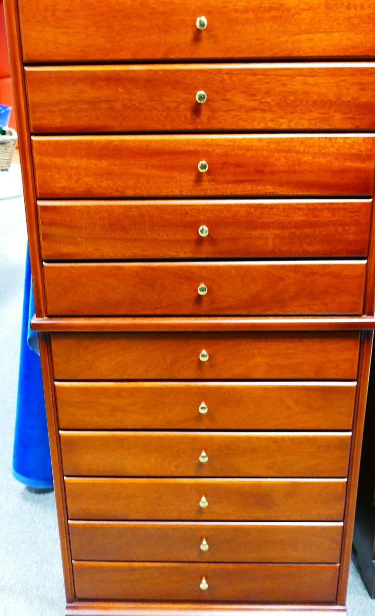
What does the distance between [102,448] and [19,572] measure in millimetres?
572

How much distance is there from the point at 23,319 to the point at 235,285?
73 cm

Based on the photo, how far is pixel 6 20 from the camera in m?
0.85

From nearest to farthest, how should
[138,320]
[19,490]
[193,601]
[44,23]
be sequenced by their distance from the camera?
[44,23], [138,320], [193,601], [19,490]

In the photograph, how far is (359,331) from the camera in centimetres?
101

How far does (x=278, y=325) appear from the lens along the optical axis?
100 centimetres

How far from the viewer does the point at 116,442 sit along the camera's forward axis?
1133 mm

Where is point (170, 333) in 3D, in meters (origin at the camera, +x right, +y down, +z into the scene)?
(-0.03, 0.04, 1.04)

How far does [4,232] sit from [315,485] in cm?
330

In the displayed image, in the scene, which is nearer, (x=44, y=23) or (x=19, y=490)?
(x=44, y=23)

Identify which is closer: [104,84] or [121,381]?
[104,84]

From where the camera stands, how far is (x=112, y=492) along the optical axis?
1176 millimetres

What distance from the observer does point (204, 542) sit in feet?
3.96

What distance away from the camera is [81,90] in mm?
882

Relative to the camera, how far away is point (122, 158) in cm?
92

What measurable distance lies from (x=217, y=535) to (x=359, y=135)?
0.82m

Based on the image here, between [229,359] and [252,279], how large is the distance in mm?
161

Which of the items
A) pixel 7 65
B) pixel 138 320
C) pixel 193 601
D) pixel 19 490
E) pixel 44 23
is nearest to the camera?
pixel 44 23

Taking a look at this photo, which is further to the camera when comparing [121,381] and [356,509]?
[356,509]

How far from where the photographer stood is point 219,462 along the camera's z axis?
1.14 m

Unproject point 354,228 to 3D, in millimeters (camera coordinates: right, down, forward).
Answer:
(275, -130, 939)

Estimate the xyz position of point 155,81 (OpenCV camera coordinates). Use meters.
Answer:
(-0.05, -0.35, 0.87)

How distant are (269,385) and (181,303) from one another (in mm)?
226
